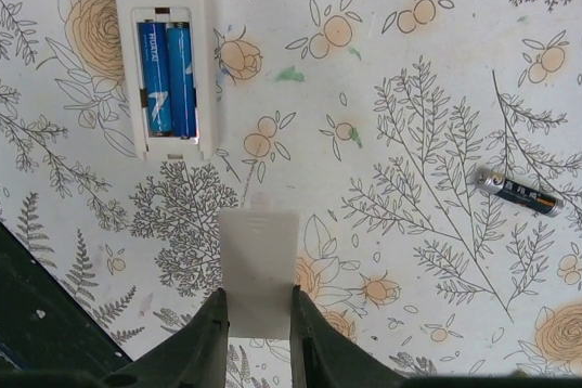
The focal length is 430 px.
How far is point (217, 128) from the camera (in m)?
0.20
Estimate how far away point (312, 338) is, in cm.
9.8
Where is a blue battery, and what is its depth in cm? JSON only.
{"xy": [152, 31], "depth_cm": 16.8}
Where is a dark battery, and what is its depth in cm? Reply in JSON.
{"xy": [494, 183], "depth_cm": 19.8}
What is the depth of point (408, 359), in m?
0.26
